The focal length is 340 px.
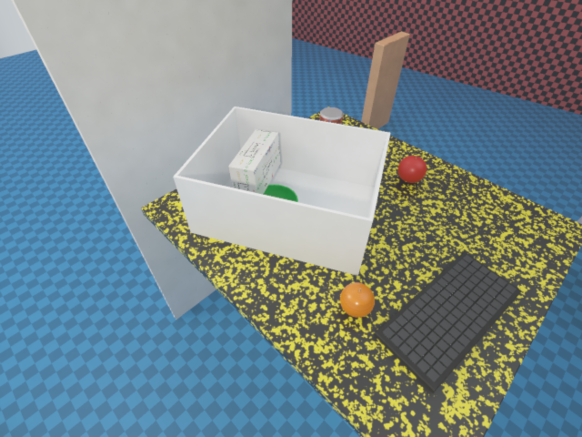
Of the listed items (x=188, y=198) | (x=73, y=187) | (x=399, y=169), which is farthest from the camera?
(x=73, y=187)

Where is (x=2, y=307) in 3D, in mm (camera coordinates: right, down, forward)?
(-1390, 427, 1622)

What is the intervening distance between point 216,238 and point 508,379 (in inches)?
24.70

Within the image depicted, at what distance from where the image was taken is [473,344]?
0.604 m

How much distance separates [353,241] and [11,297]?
1.838 meters

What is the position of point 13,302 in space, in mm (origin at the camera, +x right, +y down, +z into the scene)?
(-1352, 409, 1639)

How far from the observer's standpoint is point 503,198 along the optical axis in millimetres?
889

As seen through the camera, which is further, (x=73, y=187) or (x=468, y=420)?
(x=73, y=187)

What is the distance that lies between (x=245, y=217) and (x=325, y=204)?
0.251 meters

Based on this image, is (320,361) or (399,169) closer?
(320,361)

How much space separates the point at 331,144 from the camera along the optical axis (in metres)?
0.859

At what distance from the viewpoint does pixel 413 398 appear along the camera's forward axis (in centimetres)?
55.6

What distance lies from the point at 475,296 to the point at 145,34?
97.0cm

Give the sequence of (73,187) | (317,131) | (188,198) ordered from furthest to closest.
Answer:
(73,187)
(317,131)
(188,198)

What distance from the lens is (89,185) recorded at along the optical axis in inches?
88.04

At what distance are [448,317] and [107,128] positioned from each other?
0.931 metres

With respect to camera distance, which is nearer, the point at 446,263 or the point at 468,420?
the point at 468,420

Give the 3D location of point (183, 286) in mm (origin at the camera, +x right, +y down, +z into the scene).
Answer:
(-476, 299, 1489)

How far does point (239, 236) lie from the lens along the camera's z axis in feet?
2.464

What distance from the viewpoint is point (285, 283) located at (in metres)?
0.705

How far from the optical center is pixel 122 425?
128.5cm

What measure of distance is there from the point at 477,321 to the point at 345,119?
76.7 centimetres

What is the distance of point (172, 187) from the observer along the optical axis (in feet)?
3.791
